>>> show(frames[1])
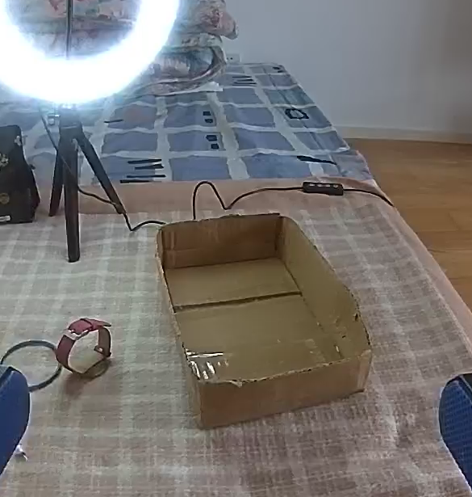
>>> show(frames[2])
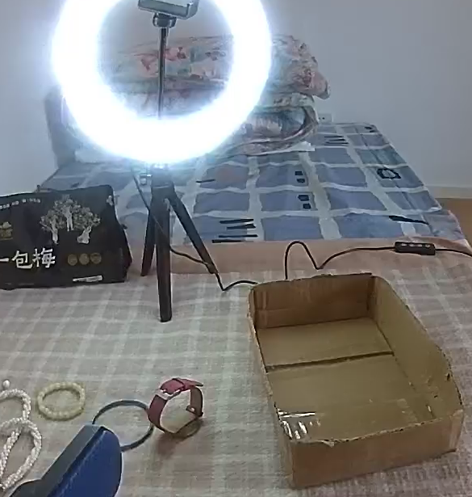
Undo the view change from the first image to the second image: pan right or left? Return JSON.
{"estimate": "right"}
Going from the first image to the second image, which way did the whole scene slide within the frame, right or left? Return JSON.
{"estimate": "right"}
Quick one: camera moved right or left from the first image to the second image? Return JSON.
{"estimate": "left"}
